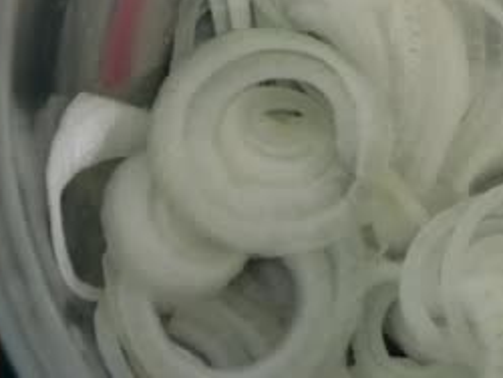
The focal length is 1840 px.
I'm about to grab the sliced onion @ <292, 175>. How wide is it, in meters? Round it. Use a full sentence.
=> The sliced onion @ <292, 175> is approximately 0.07 meters in width.
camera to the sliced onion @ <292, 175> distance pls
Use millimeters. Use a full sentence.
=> From the lens, the sliced onion @ <292, 175> is about 561 millimeters away.
